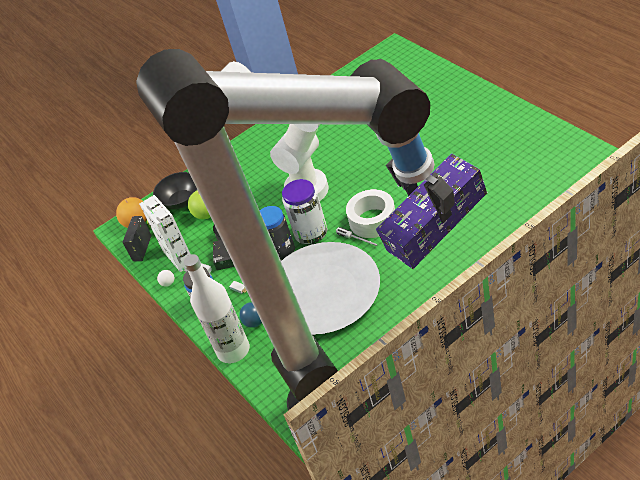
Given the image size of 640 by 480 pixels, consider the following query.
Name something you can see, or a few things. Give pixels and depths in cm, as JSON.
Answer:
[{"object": "bowl", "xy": [175, 190], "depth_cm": 234.5}]

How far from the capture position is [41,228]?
381.8 cm

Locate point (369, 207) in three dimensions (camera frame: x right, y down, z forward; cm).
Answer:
(12.1, -7.9, 215.1)

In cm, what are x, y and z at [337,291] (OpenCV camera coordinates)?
(4.0, 11.7, 199.6)

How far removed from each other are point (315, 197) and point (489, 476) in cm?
83.9

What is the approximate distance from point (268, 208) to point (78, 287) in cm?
172.3

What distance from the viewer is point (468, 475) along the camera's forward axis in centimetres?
213.3

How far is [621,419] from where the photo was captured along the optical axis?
8.605ft

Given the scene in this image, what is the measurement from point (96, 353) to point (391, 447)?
1.75m

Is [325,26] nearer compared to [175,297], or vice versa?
[175,297]

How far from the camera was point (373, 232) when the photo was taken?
6.816 ft

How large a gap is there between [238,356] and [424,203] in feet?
1.93

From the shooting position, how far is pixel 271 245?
143.2 cm

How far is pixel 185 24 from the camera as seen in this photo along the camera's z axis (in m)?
4.71

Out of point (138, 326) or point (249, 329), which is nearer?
point (249, 329)

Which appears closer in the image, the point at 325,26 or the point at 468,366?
the point at 468,366

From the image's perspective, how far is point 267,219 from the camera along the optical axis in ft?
6.64

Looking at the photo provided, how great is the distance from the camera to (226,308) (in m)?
1.82
